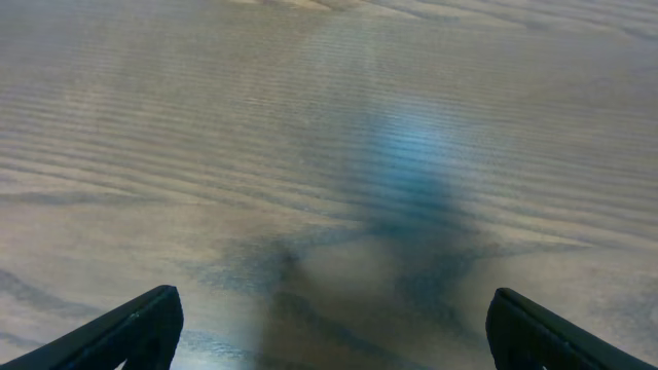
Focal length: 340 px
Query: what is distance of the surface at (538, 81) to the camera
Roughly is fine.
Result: Approx. 24 centimeters.
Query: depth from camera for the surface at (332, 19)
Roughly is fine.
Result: Approx. 27 centimeters.
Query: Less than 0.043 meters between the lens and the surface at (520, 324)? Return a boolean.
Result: False
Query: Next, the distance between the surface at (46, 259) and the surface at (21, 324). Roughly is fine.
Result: Approx. 3 centimeters.
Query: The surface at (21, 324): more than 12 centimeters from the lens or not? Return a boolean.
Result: True
